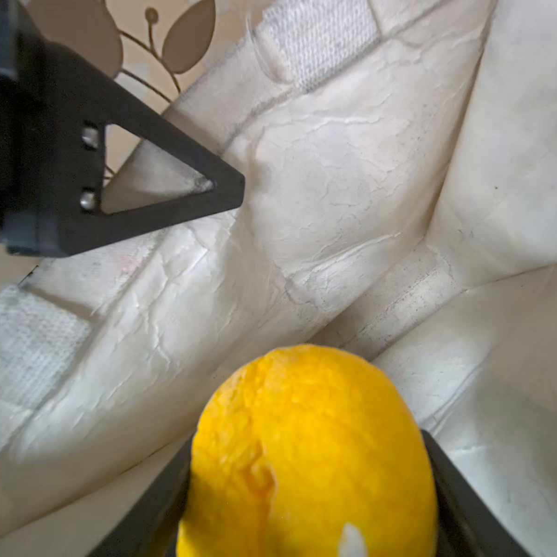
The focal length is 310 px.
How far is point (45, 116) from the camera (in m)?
0.10
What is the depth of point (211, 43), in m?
0.47
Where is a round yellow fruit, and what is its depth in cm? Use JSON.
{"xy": [313, 472], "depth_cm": 6.4}
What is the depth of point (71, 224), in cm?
11.2
